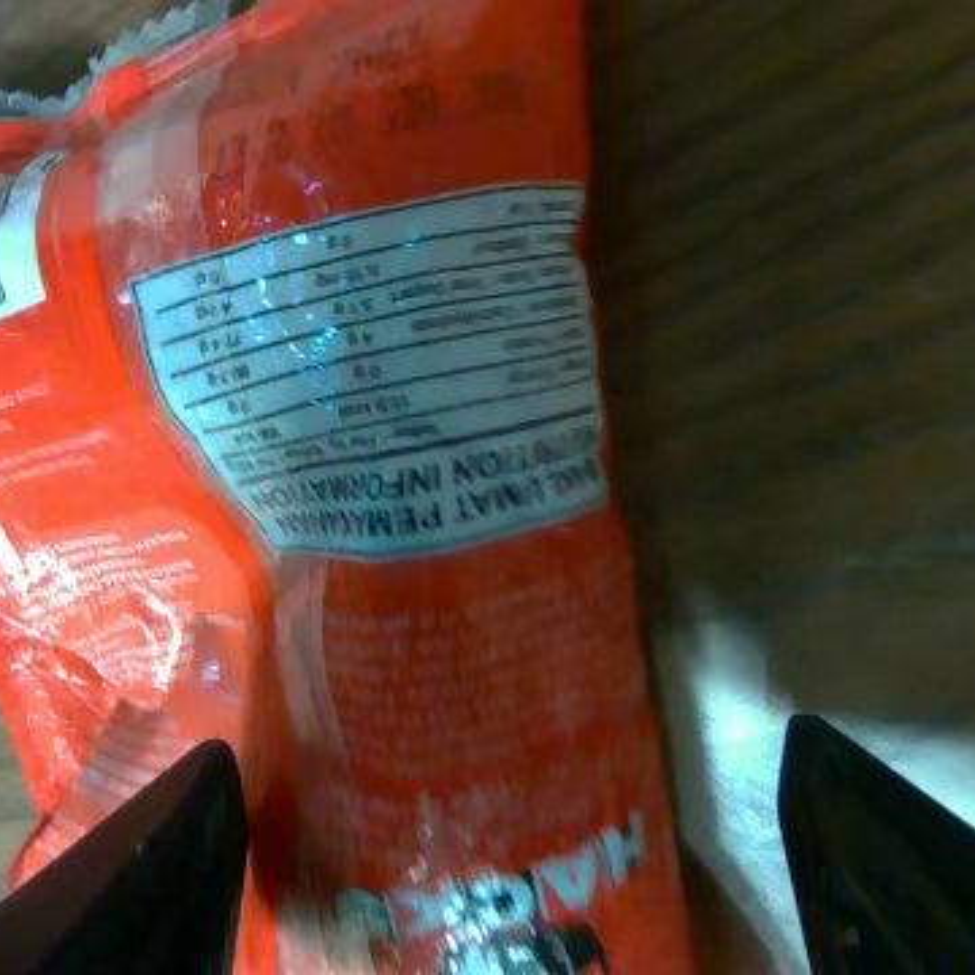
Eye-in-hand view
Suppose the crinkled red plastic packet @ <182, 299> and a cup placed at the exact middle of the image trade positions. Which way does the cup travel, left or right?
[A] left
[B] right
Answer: A
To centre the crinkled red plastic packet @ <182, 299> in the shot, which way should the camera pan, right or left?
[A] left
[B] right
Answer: A
